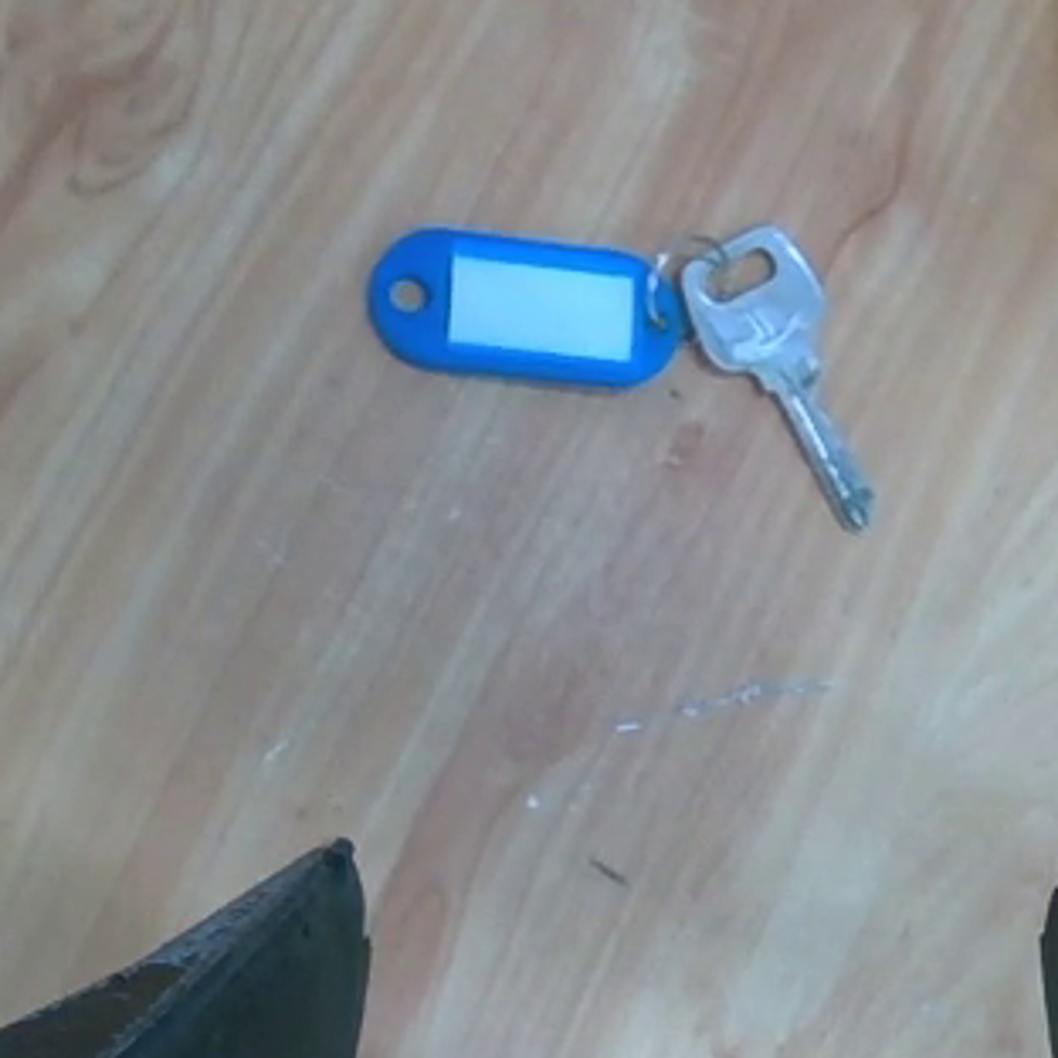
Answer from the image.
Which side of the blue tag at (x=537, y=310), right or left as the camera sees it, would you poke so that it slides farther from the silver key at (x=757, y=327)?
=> Right
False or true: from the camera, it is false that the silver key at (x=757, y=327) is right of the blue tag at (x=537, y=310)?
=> False
